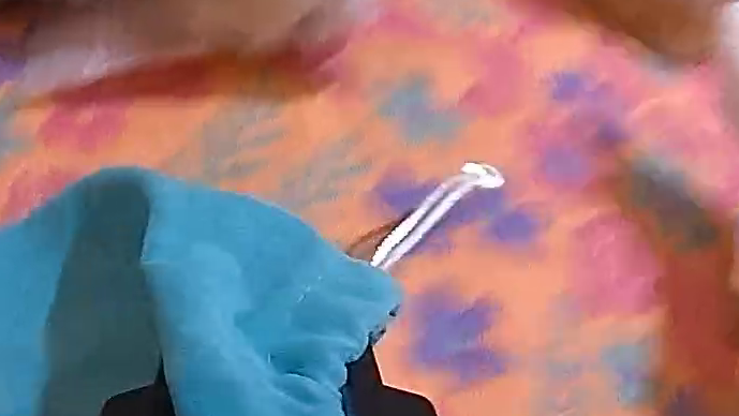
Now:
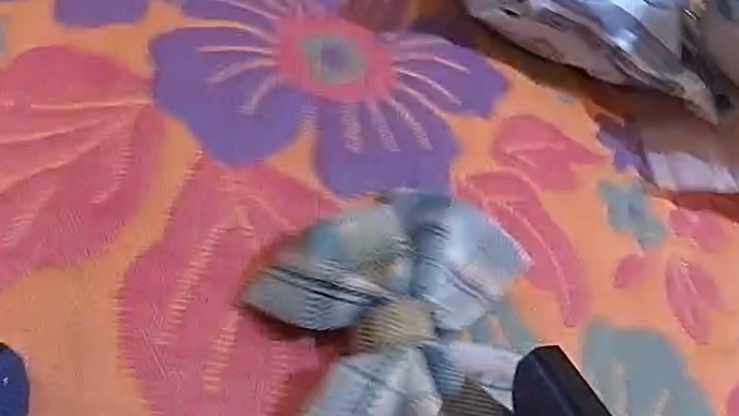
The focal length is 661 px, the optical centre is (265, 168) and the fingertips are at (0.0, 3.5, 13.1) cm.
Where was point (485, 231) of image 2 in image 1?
out of view
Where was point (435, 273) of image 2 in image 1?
out of view
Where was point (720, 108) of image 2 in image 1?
out of view
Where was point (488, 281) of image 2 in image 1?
out of view
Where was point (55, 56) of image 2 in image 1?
out of view
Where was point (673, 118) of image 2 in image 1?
[60, 13]
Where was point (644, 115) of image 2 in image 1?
[39, 19]
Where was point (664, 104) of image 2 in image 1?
[40, 3]
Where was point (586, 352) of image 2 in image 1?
out of view
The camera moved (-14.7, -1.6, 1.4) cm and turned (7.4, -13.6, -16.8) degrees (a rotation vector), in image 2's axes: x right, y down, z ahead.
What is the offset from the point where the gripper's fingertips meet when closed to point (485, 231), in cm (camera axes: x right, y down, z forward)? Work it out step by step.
Same point in image 1: out of view, so can't triangulate
Depth by eye ~ 14.4 cm
Right of the camera ~ 5.0 cm
Down from the camera ~ 1.4 cm
From the fingertips = (right, down, depth) - fingertips = (5.0, 1.4, 14.4) - (0.0, 3.5, 13.1) = (5.0, -2.1, 1.3) cm
Would the fingertips close on that exact spot? no
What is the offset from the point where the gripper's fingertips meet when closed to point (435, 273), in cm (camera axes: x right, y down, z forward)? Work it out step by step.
Same point in image 1: out of view, so can't triangulate
Depth by eye ~ 13.1 cm
Right of the camera = (x - centre x) * depth / focal length = (435 - 265) * 13.1 / 661 = 3.4 cm
Down from the camera = (y - centre y) * depth / focal length = (273 - 168) * 13.1 / 661 = 2.1 cm
From the fingertips = (right, down, depth) - fingertips = (3.4, 2.1, 13.1) - (0.0, 3.5, 13.1) = (3.4, -1.4, 0.0) cm
Would the fingertips close on that exact spot? maybe
